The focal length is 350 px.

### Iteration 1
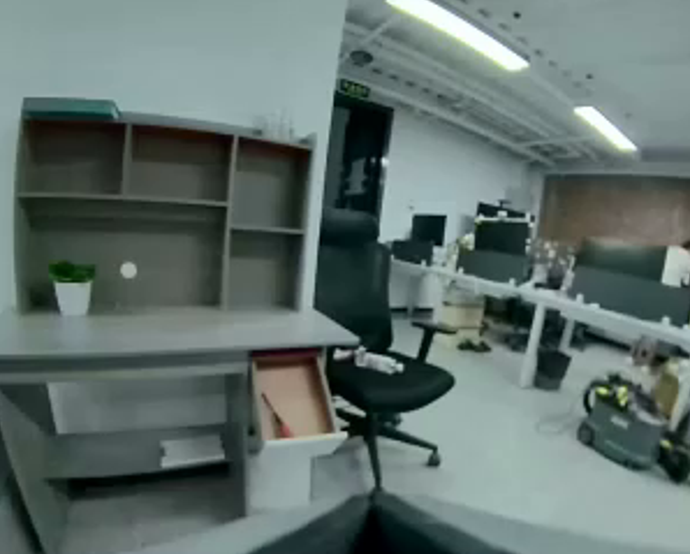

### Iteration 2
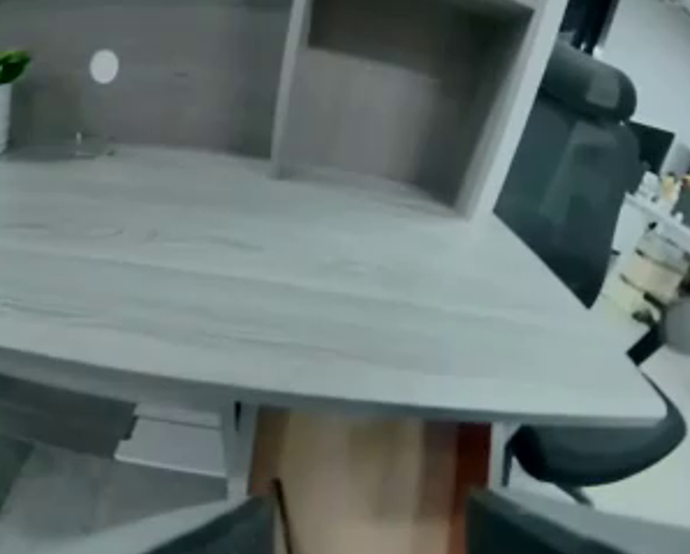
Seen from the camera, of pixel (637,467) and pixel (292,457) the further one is pixel (637,467).
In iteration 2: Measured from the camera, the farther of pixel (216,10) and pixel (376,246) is pixel (216,10).
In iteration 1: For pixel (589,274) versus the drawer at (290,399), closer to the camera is the drawer at (290,399).
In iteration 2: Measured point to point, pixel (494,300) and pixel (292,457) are 0.21m apart.
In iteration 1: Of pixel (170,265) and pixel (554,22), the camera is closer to pixel (170,265).
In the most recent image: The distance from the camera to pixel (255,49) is 0.46m.
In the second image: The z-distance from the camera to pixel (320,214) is 0.36m.
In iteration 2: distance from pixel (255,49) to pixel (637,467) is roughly 0.99m
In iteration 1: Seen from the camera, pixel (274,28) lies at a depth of 1.15m.
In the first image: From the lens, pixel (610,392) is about 1.60m away.
